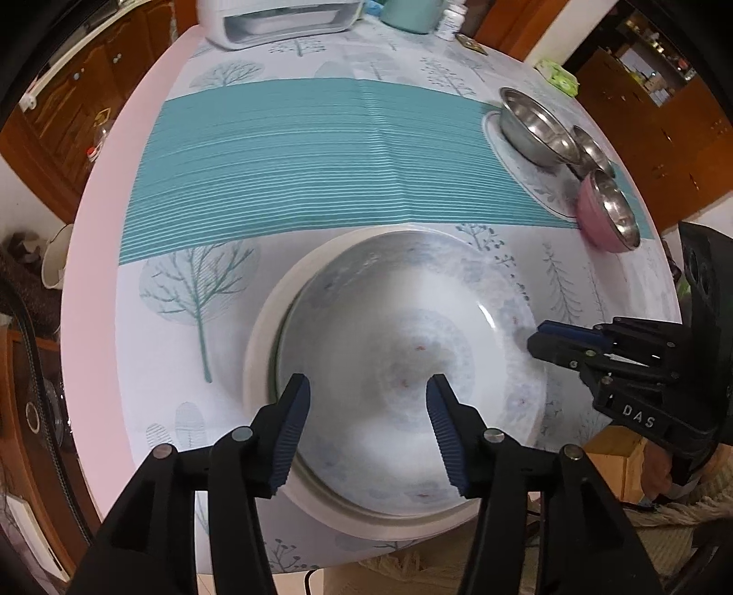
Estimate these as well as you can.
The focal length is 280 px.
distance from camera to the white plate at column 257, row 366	6.0 in.
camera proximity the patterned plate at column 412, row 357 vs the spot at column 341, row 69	The patterned plate at column 412, row 357.
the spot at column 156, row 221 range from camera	6.9 in.
